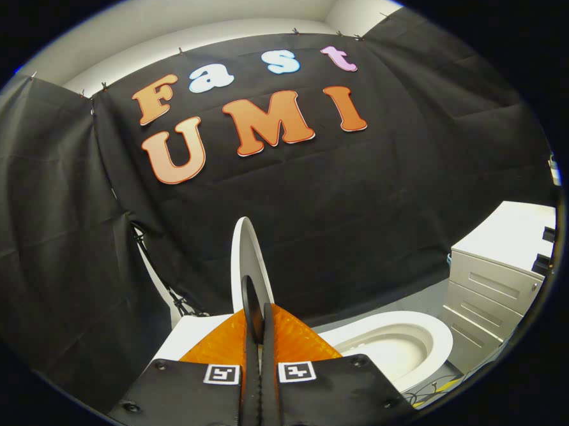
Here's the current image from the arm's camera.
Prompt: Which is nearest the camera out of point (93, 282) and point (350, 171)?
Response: point (93, 282)

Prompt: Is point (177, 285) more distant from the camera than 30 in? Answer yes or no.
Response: yes

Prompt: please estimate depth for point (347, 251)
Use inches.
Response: 41.6

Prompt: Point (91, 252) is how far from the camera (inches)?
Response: 24.6

